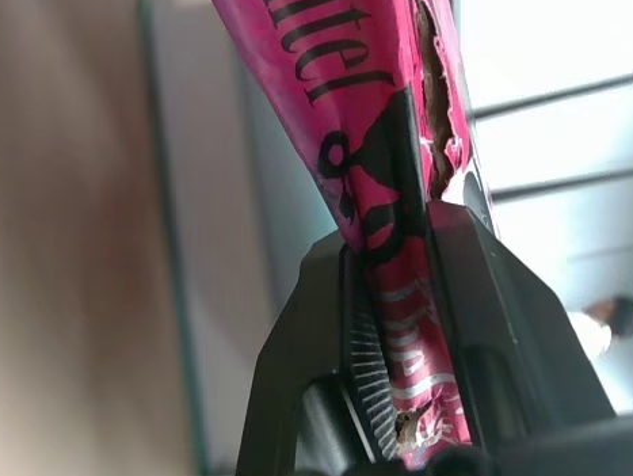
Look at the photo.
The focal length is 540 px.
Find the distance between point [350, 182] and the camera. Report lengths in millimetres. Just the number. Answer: 73
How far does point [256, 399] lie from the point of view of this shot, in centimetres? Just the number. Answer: 6.8
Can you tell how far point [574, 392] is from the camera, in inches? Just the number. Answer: 2.4
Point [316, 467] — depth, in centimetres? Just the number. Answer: 6.7
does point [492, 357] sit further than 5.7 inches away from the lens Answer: nope
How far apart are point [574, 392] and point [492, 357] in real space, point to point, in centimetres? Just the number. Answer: 1.0
